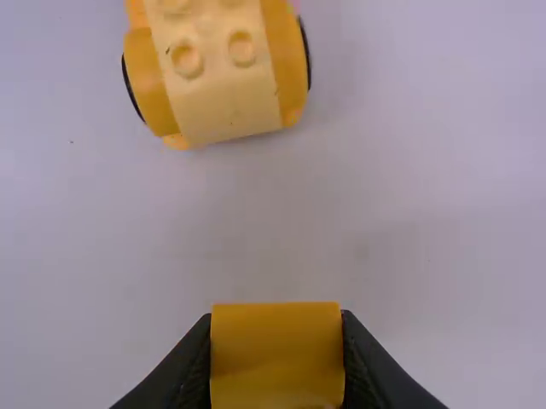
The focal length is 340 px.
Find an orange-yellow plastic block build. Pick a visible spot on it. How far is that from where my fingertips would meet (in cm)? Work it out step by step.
Where the fingertips would meet: at (276, 330), depth ≈ 9.5 cm
Orange-yellow plastic block build: at (228, 61), depth ≈ 9.3 cm
Ahead = object depth - fingertip depth = 9.3 - 9.5 = -0.2 cm
Right of the fingertips ≈ -1.4 cm
Down from the fingertips ≈ -7.6 cm
Total distance = √(ahead² + right² + down²) = √((-0.2)² + (-1.4)² + (-7.6)²) = 7.7 cm
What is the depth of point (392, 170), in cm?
14.4
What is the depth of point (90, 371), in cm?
15.4
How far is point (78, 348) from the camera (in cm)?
15.1
